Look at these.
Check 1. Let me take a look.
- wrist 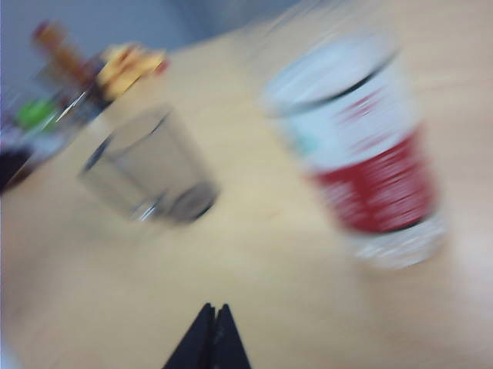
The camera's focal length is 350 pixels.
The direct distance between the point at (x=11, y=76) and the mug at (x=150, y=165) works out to 73.7 inches.
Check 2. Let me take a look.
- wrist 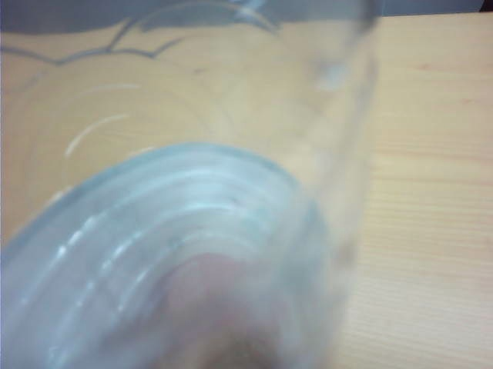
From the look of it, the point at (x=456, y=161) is 10.5 inches from the camera.
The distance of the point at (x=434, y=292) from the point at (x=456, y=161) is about 4.9 inches.
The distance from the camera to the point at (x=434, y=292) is 7.4 inches.
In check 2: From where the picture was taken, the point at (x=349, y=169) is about 10.9 inches away.
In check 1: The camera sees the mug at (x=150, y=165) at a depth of 12.2 inches.
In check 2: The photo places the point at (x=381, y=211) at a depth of 9.4 inches.
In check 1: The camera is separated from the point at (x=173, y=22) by 99.5 inches.
